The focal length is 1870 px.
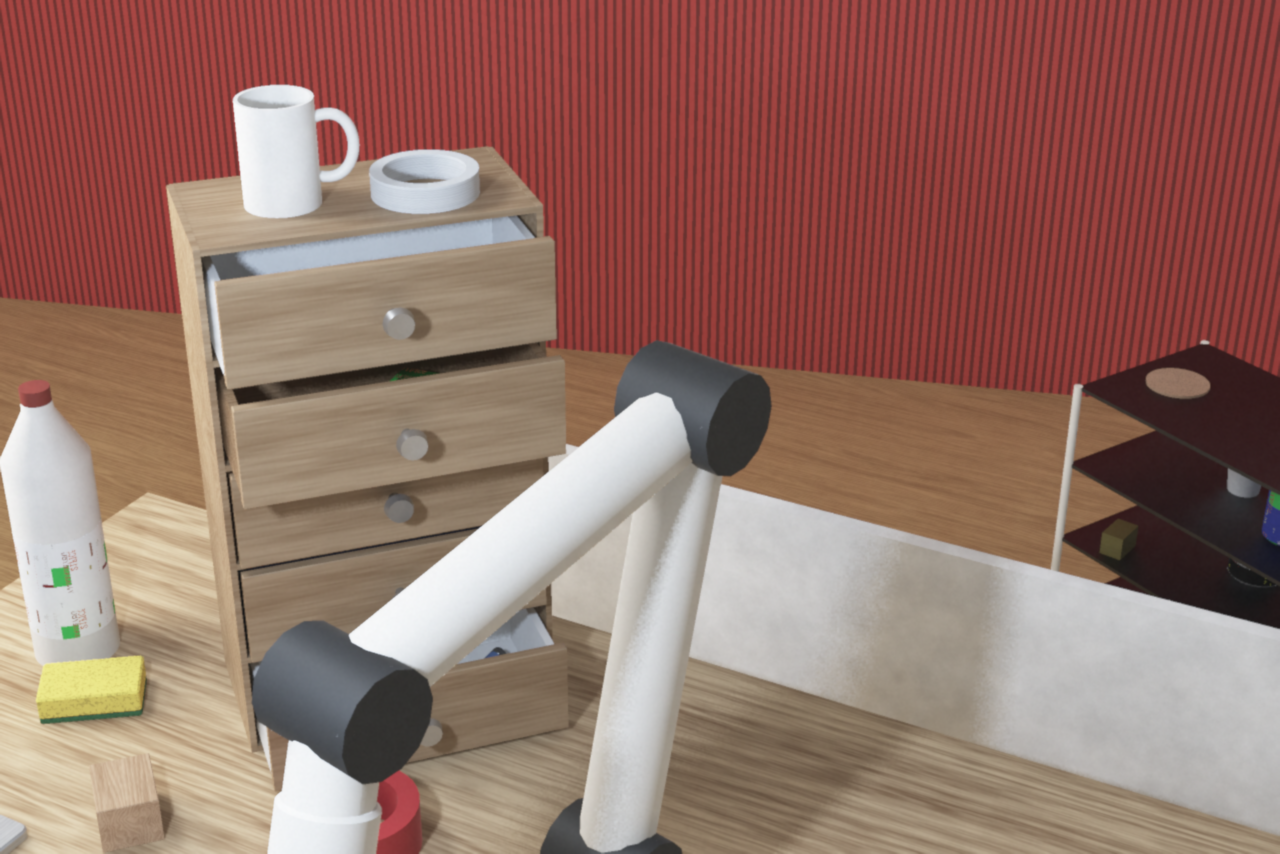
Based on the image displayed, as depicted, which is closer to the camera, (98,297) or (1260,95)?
(1260,95)

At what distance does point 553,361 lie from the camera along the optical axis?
1655 mm

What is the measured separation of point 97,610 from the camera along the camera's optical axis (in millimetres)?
1939

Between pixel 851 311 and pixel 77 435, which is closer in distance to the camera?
pixel 77 435

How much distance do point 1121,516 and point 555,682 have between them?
1.458 meters

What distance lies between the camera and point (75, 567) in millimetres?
1901

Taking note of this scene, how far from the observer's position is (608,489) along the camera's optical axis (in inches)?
52.89

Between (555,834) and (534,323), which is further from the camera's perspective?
(534,323)

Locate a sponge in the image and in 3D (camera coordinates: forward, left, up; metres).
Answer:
(92,690), at (1.872, 0.549, -0.264)

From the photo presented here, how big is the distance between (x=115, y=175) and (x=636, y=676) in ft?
11.071

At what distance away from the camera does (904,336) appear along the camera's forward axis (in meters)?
4.275

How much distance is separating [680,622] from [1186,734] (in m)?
0.714

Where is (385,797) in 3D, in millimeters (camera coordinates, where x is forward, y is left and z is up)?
(1730, 236, -343)

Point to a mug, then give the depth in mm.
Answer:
(285, 150), 1622 mm

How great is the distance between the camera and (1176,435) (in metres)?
2.688

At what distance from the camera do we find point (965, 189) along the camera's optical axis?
4.084 meters

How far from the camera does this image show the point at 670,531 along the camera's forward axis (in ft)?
4.668

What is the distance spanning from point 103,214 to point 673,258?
1.409 metres

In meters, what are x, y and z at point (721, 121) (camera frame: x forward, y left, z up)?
(4.122, -0.180, 0.674)
